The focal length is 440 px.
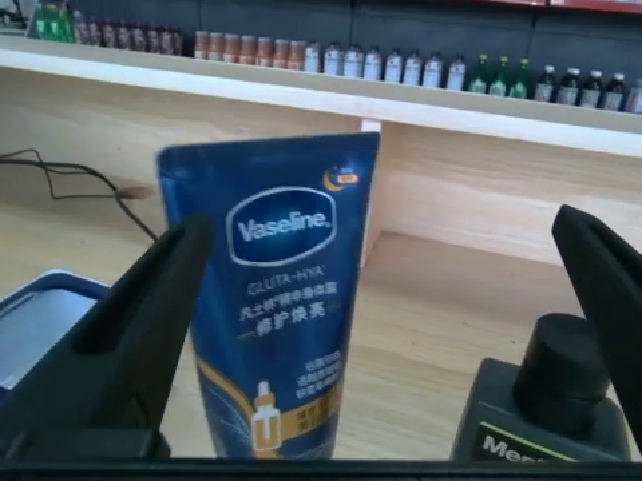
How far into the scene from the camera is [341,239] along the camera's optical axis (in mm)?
176

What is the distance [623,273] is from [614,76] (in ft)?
6.230

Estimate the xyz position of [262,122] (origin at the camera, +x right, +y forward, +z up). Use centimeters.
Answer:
(-6.8, 52.7, 14.1)

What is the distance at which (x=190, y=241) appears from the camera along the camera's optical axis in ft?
0.355

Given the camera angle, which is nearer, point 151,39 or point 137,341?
point 137,341

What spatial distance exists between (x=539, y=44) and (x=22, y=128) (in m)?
1.839

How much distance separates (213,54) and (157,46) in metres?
0.321

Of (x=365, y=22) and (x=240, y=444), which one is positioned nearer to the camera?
(x=240, y=444)

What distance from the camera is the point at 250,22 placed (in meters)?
2.090

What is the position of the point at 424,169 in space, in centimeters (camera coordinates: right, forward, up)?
(11.7, 48.3, 8.0)

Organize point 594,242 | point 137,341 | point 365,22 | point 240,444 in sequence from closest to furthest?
point 137,341, point 594,242, point 240,444, point 365,22

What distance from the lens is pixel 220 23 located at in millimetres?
2122

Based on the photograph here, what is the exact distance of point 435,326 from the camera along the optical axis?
37.6 centimetres

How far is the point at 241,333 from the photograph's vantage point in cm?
16.7

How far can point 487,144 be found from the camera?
0.448m

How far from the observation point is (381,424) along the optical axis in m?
0.290

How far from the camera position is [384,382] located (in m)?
0.320

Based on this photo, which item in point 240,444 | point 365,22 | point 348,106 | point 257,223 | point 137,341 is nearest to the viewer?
point 137,341

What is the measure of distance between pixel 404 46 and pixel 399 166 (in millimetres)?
1705

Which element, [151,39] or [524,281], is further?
[151,39]

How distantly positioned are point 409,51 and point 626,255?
2.084 m

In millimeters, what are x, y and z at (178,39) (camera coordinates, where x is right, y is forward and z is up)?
(-650, 2061, 928)

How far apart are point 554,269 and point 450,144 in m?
0.179
